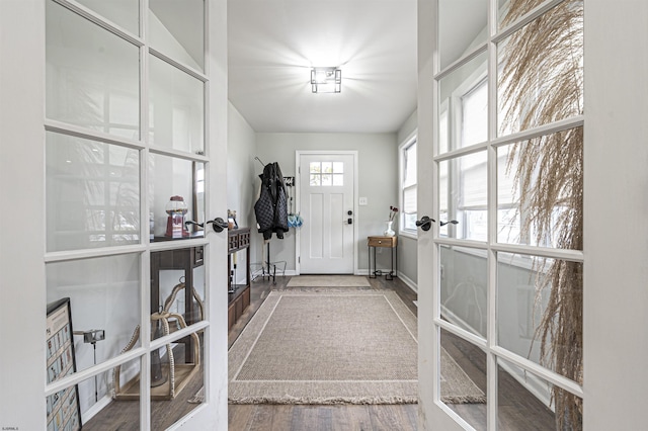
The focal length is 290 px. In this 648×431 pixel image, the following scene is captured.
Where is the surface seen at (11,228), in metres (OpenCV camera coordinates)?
(-0.66, 0.03, 0.61)

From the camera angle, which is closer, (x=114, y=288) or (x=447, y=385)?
(x=114, y=288)

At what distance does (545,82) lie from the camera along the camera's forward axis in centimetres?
78

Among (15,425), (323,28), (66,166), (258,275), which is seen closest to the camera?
(15,425)

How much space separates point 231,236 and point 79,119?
199 cm

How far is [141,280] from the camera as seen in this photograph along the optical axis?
0.88 metres

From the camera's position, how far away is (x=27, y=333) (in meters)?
0.62

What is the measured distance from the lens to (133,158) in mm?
873

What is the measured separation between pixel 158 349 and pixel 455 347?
996 mm

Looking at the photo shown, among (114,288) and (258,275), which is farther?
(258,275)

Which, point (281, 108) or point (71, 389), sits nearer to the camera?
point (71, 389)

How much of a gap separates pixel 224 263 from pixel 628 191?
118 centimetres

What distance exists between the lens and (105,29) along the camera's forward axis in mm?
813

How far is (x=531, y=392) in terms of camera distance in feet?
2.58

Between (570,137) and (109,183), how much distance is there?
4.04 feet

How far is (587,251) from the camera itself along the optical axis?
0.62 m

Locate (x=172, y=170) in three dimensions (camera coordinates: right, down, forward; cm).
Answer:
(-53, -16, 101)

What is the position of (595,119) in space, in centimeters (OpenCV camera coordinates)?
(57, -20, 60)

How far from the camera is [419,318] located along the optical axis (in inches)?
45.3

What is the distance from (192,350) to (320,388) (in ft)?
2.83

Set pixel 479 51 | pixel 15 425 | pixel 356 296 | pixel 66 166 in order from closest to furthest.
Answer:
pixel 15 425, pixel 66 166, pixel 479 51, pixel 356 296

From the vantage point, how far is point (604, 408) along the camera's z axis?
1.92 feet

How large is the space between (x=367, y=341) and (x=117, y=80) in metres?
2.15
